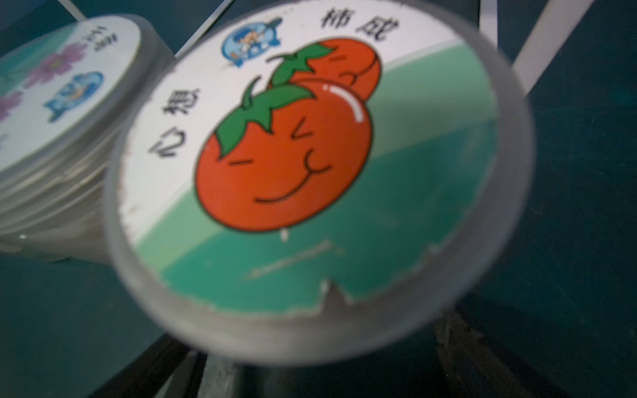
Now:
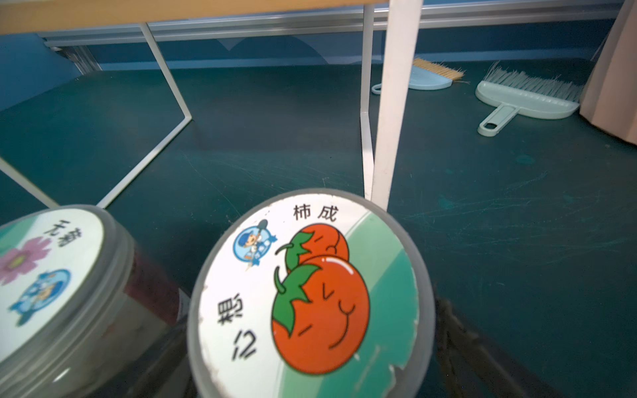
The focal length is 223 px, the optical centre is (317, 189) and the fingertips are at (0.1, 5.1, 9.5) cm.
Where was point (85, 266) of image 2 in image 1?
[118, 70]
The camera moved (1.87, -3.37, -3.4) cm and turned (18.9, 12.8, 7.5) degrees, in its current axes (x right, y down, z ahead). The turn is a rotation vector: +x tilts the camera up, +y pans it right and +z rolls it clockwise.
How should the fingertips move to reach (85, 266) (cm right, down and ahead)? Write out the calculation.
In image 1: (118, 70)
Lens distortion: small, but non-square pixels can throw off triangulation
Estimated depth ≈ 9.3 cm
Right of the camera ≈ -9.7 cm
Down from the camera ≈ 3.0 cm
Offset = (right, down, depth) − fingertips = (-9.7, 3.0, 9.3) − (0.1, 5.1, 9.5) = (-9.8, -2.1, -0.2) cm
Between the fingers? no
